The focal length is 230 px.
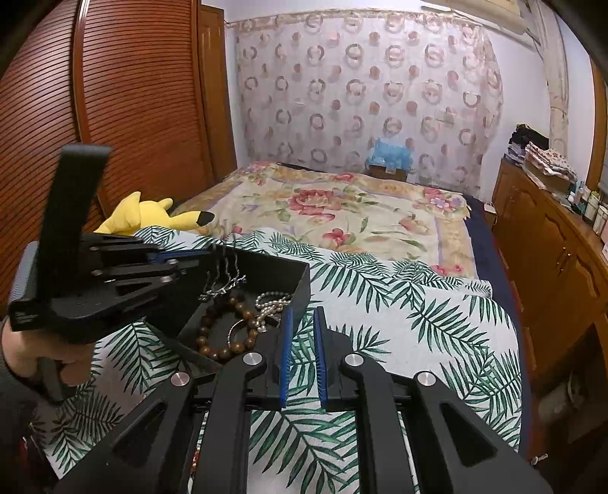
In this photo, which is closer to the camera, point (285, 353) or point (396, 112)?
point (285, 353)

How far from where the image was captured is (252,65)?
1584 mm

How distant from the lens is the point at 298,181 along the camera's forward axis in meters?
1.296

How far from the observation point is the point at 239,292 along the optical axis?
0.924 feet

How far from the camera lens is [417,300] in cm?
25.8

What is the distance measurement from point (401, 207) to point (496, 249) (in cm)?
50.0

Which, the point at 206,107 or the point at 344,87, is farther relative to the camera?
the point at 344,87

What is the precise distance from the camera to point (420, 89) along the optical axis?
4.259ft

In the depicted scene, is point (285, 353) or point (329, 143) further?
point (329, 143)

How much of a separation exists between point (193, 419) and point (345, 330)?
0.651ft

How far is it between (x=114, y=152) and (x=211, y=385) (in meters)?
1.085

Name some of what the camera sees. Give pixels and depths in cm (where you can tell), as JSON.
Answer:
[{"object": "yellow plush toy", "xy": [144, 217], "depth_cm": 63.3}, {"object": "silver chain", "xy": [223, 290]}, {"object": "black box", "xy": [293, 281]}]

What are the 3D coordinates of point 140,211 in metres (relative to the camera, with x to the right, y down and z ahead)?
(-0.528, -0.147, 0.620)

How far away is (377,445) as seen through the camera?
0.139 ft

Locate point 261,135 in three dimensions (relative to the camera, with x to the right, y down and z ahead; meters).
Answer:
(-0.397, -1.171, 2.030)

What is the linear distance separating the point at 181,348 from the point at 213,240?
0.758 feet

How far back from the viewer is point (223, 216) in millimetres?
959

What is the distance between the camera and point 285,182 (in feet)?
4.240
